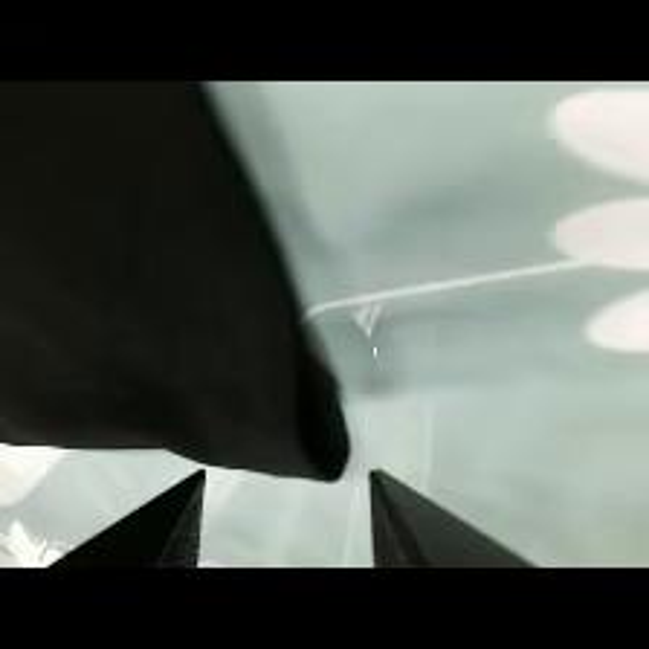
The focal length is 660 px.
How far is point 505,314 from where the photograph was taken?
6.45 inches

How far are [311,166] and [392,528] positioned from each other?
0.093 metres

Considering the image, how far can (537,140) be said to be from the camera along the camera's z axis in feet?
0.441

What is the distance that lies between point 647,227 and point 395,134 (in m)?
0.055

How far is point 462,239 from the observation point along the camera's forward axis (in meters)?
0.156

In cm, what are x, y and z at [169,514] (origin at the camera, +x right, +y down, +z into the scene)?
(-2.7, 3.6, 15.7)

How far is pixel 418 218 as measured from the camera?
6.21 inches

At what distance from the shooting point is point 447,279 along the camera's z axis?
0.165 metres

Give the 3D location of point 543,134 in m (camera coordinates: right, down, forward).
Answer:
(0.052, -0.045, 0.133)

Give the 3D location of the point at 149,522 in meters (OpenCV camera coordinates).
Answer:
(-0.030, 0.037, 0.152)

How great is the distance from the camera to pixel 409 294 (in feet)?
0.567

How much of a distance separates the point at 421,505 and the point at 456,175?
0.079 m

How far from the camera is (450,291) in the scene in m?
0.167

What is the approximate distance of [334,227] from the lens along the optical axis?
17.0cm

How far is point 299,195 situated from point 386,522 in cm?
8.8

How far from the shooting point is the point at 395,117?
14.4 centimetres

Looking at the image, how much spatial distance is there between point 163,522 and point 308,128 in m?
0.097
